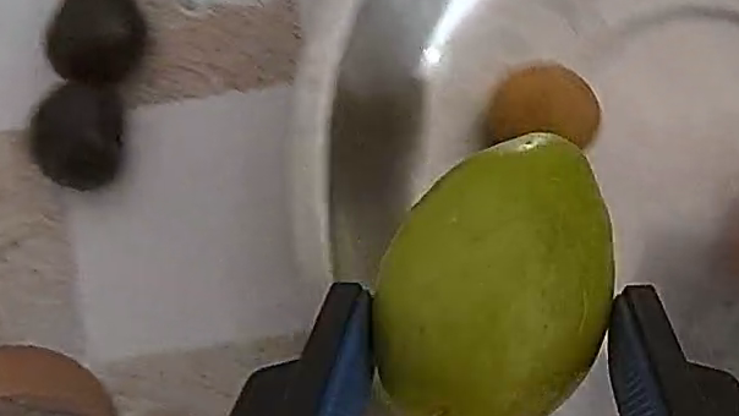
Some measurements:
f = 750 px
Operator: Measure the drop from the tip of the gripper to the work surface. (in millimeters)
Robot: 50 mm
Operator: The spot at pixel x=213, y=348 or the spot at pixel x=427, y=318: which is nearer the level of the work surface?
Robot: the spot at pixel x=213, y=348
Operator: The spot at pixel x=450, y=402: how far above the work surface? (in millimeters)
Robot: 69 mm
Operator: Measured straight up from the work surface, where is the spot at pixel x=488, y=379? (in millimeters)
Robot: 73 mm
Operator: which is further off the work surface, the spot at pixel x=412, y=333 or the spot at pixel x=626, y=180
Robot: the spot at pixel x=412, y=333
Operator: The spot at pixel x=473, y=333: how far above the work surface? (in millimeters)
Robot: 74 mm
